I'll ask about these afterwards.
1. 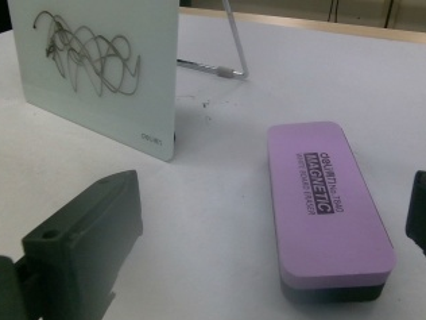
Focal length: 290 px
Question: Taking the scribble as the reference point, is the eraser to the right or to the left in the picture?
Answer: right

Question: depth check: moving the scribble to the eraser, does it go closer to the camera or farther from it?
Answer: closer

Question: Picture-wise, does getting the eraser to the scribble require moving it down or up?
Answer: up

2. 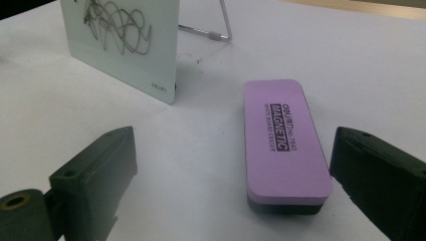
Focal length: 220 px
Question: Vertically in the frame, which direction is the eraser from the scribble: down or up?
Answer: down

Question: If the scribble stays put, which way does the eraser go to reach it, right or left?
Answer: left

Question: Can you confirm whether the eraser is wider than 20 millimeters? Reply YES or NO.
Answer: YES.

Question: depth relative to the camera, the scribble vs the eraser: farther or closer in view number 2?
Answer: farther

